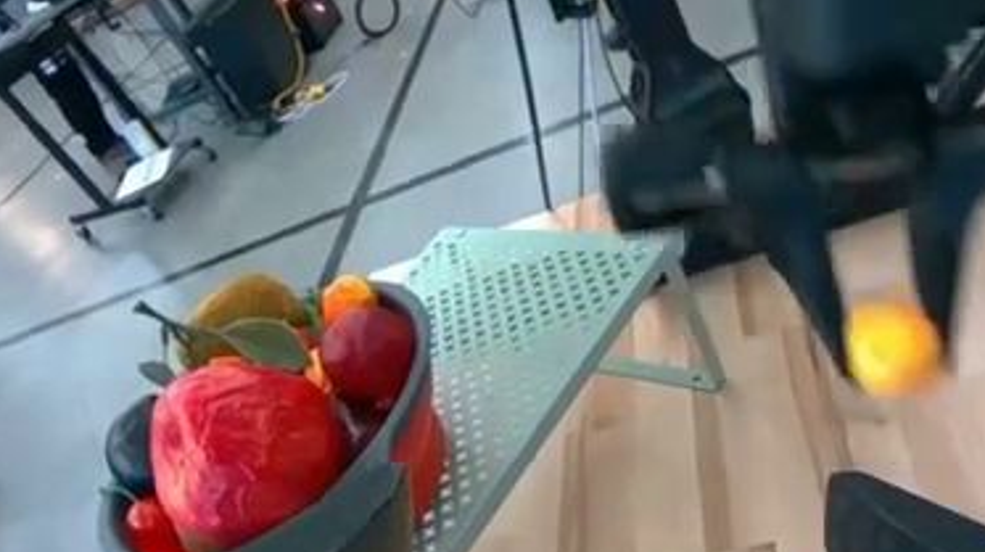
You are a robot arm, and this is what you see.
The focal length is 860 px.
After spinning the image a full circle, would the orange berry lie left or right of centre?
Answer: right
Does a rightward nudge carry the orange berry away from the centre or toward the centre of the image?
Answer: away from the centre
